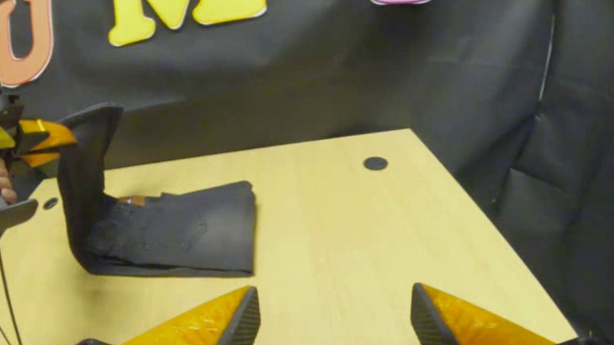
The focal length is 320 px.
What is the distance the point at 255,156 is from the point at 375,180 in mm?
310

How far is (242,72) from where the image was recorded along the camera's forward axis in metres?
0.652

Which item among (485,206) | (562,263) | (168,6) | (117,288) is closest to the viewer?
(117,288)

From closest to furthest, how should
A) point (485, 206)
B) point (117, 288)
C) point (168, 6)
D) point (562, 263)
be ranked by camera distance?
point (117, 288)
point (168, 6)
point (562, 263)
point (485, 206)

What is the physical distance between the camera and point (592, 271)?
59.6 centimetres

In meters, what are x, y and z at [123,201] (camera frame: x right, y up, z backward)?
(-0.388, -0.072, -0.580)

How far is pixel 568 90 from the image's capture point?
0.582 metres

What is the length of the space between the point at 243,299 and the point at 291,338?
27.1cm

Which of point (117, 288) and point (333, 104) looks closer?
point (117, 288)

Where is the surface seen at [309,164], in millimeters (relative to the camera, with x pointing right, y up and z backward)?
(5, 20, -707)

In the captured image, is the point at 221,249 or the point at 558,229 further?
the point at 558,229

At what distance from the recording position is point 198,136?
0.755m

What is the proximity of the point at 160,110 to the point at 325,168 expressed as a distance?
427 mm

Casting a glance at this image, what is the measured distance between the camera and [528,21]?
0.565 meters

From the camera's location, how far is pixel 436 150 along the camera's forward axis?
0.811 meters

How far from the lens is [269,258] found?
18.86 inches

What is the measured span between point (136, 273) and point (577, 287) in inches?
46.19

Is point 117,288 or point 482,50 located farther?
point 482,50

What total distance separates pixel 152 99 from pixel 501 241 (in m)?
0.791

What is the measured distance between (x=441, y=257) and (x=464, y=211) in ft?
0.421

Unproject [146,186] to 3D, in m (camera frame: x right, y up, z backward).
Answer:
(-0.401, -0.041, -0.709)

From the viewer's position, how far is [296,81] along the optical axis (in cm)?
68.1

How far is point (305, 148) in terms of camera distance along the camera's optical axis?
0.777m
